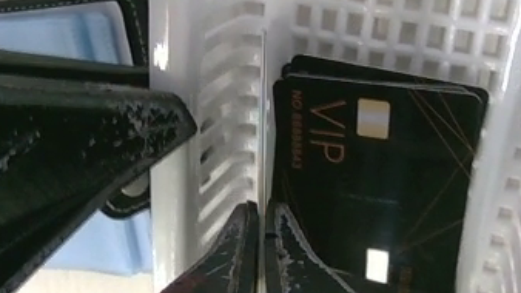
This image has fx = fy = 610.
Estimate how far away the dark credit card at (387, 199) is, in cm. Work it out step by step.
Real size ≈ 5.4 cm
Endpoints: (273, 182), (465, 212)
Apparent size = sqrt((465 - 273)^2 + (212 - 182)^2) = 194 px
Depth = focal length * real size / apparent size = 610 * 5.4 / 194 = 17.0 cm
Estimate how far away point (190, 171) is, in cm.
16.7
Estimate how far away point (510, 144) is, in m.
0.164
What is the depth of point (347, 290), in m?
0.092
